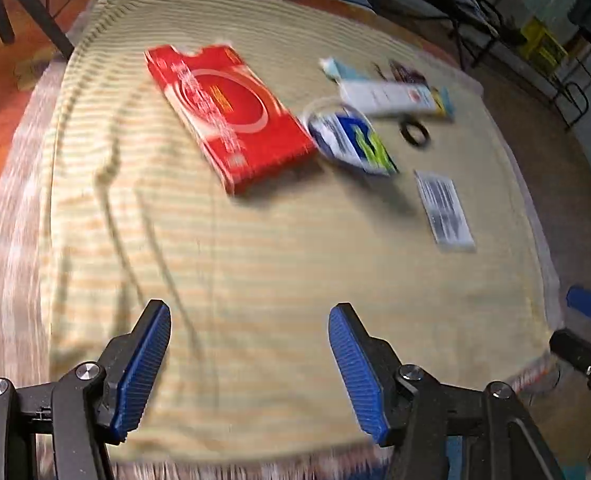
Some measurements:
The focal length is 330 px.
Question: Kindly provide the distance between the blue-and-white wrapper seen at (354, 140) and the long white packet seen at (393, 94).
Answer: approx. 11.3 centimetres

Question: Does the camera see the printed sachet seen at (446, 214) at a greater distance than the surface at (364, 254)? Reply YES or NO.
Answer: YES

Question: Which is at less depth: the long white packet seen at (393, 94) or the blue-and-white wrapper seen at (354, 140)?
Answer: the blue-and-white wrapper

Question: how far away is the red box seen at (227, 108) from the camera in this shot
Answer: approx. 22.2 centimetres

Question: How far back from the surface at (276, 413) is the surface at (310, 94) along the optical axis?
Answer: approx. 11.4 centimetres

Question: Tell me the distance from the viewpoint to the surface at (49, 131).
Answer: approx. 18.3 centimetres

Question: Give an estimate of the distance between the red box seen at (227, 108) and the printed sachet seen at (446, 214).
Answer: approx. 22.4 centimetres

